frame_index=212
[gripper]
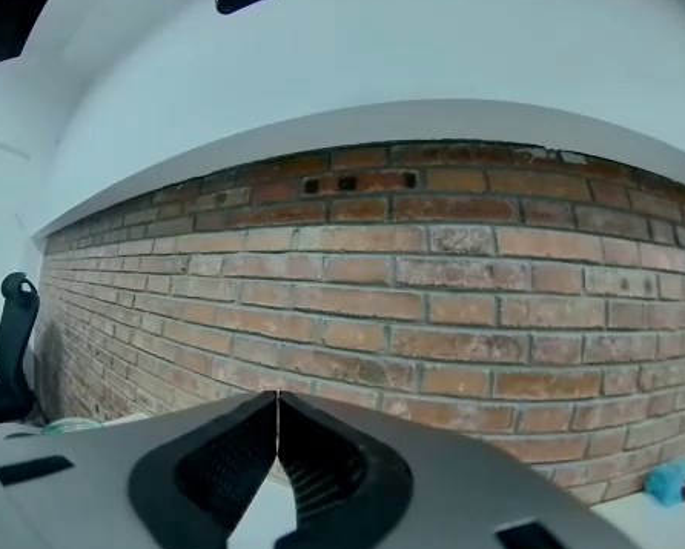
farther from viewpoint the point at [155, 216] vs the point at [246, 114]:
The point at [155, 216]
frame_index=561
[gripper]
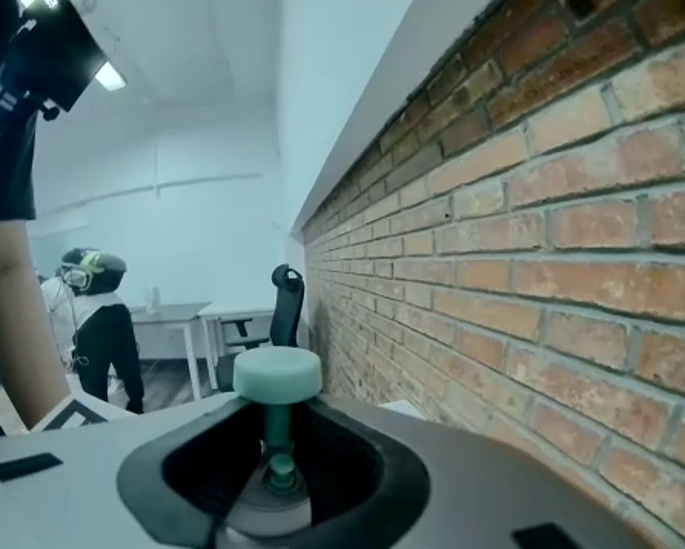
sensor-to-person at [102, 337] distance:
78.2 centimeters
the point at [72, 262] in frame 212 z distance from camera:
68.8 centimeters
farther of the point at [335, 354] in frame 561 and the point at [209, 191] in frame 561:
The point at [209, 191] in frame 561
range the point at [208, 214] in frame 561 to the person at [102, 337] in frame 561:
161.1 centimeters
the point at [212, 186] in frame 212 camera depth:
53.2 centimeters
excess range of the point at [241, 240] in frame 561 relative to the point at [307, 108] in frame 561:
137.1 centimeters
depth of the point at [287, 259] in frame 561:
230.4 centimeters
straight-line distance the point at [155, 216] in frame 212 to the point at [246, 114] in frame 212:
47.1 centimeters
